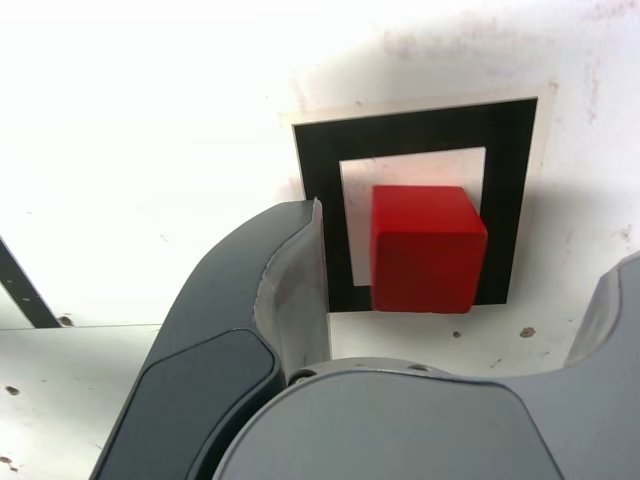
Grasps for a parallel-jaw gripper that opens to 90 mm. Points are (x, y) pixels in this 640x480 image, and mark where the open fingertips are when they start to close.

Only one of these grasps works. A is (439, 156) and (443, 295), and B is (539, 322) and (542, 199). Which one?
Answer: A

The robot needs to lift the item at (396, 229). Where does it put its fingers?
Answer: [[362, 289], [447, 154]]

